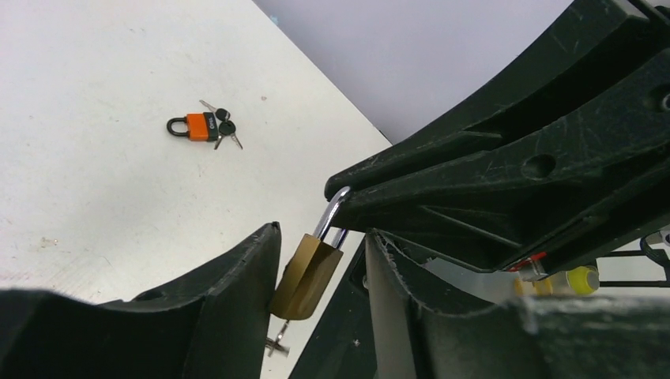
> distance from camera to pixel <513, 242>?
135 millimeters.
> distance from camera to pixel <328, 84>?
768 millimeters.
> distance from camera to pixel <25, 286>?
368 millimeters.
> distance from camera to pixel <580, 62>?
107 millimeters.
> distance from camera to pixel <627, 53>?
106 millimeters.
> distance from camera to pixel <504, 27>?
601 millimeters.
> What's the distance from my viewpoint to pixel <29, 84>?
438 millimeters.
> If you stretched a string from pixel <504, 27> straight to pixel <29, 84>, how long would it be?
733 millimeters.
